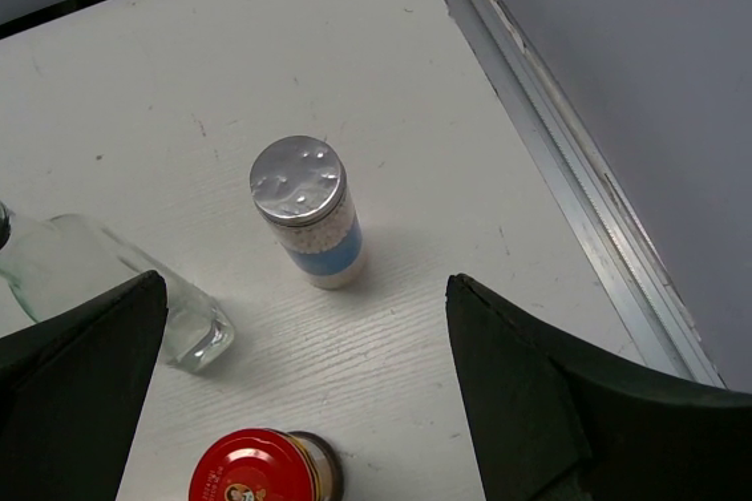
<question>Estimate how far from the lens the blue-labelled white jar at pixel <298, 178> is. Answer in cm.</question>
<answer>30.9 cm</answer>
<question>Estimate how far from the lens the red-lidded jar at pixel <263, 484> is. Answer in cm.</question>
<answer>26.2 cm</answer>
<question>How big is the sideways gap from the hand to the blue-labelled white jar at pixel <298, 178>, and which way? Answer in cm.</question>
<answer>left by 1.2 cm</answer>
